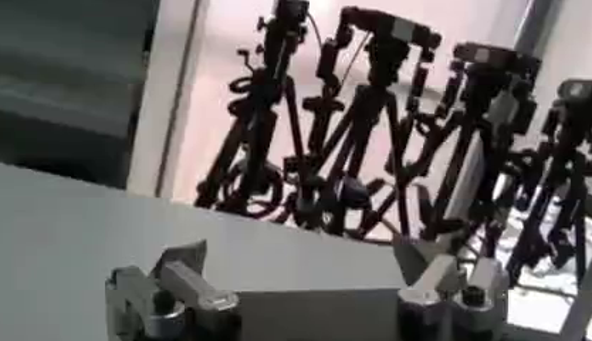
the point at x=402, y=144 vs the point at x=347, y=250 closest: The point at x=347, y=250.
the point at x=463, y=108 depth: 1.32 m.
nearest to cam (the point at x=533, y=27|the point at x=31, y=155): The point at x=31, y=155.
